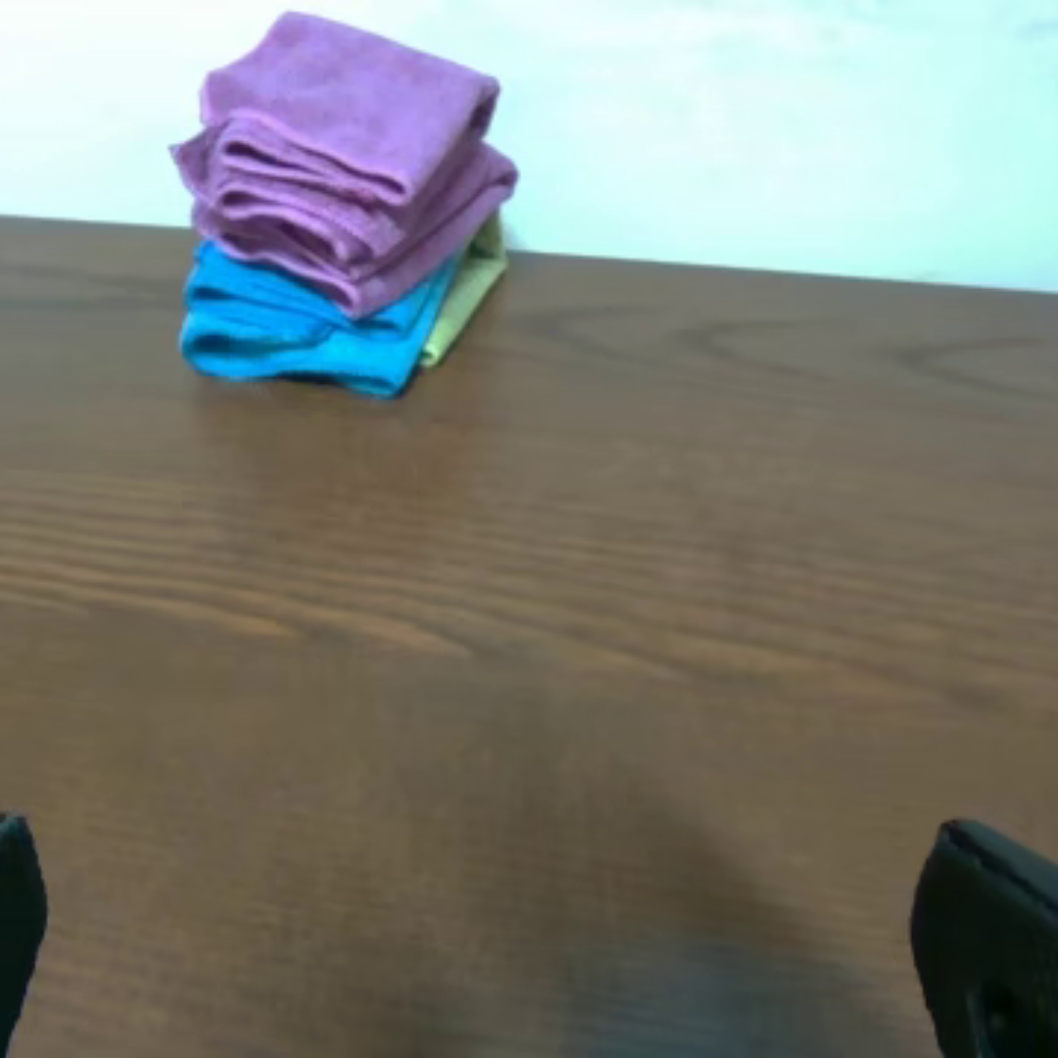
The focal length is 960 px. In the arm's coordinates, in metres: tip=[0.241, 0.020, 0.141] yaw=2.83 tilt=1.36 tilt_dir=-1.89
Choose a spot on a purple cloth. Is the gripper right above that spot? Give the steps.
Purple cloth: at (342, 171)
Going straight down, the gripper lands: below the image
Gap right in the image ≈ -0.053 m
Gap up in the image ≈ 0.357 m
Image right, in the arm's axes = (cos(yaw), sin(yaw)) = (cos(2.83), sin(2.83)) = (-0.952, 0.307)
Image up, in the arm's axes = (-sin(yaw), cos(yaw)) = (-0.307, -0.952)
Move = gap right · image right + gap up · image up = -0.053 · (-0.952, 0.307) + 0.357 · (-0.307, -0.952) = (-0.059, -0.356) m
Target = tip + move = (0.241, 0.020) + (-0.059, -0.356) = (0.182, -0.336) m
Distance to move = √((-0.059)² + (-0.356)²) = 0.361 m
Lined up (within 0.02 m)? 0.361 ≥ 0.02, so no
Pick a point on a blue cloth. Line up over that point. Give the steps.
Blue cloth: at (265, 327)
Going straight down, the gripper lands: below the image
Gap right in the image ≈ -0.093 m
Gap up in the image ≈ 0.360 m
Image right, in the arm's axes = (cos(yaw), sin(yaw)) = (cos(2.83), sin(2.83)) = (-0.952, 0.307)
Image up, in the arm's axes = (-sin(yaw), cos(yaw)) = (-0.307, -0.952)
Move = gap right · image right + gap up · image up = -0.093 · (-0.952, 0.307) + 0.360 · (-0.307, -0.952) = (-0.022, -0.371) m
Target = tip + move = (0.241, 0.020) + (-0.022, -0.371) = (0.219, -0.351) m
Distance to move = √((-0.022)² + (-0.371)²) = 0.372 m
Lined up before the move (within 0.02 m)? 0.372 ≥ 0.02, so no
